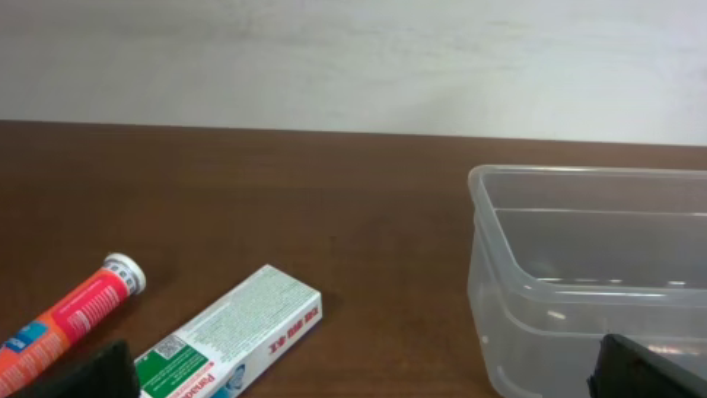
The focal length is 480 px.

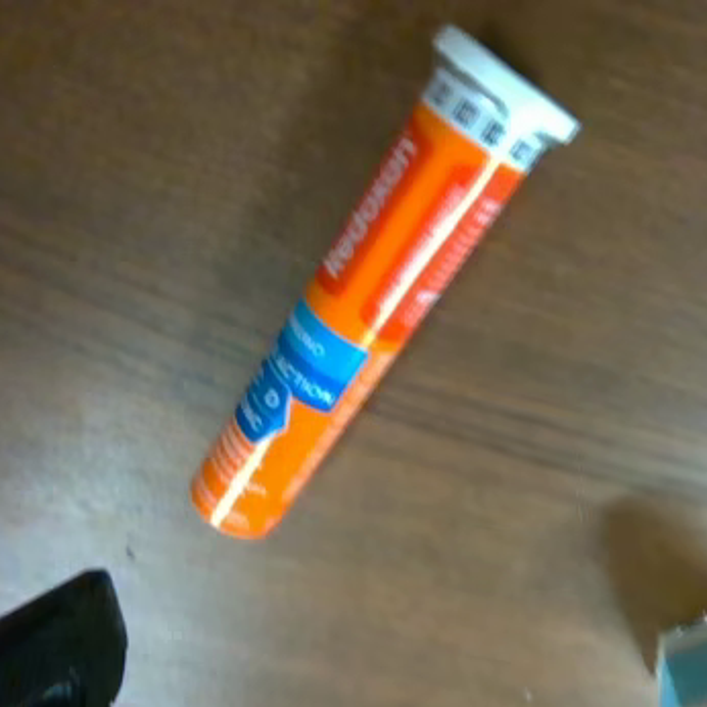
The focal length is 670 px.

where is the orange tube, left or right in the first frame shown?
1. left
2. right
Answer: 1
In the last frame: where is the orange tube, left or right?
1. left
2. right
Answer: 2
